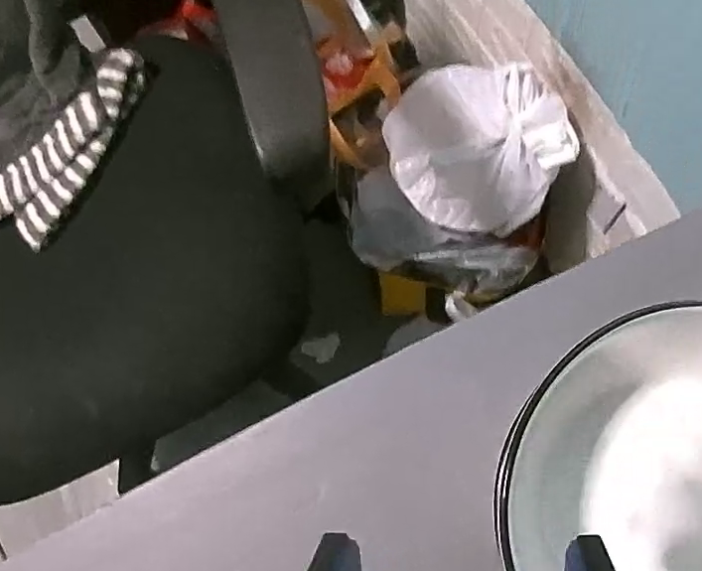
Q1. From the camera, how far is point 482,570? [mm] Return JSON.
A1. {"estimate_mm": 201}

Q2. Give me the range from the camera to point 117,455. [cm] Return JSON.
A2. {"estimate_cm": 50}

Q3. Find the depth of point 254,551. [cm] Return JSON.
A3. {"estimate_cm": 21}

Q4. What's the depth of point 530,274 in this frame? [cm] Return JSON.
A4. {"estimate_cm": 75}

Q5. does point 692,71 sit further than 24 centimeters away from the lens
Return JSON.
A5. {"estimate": true}

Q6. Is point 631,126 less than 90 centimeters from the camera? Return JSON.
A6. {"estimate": true}

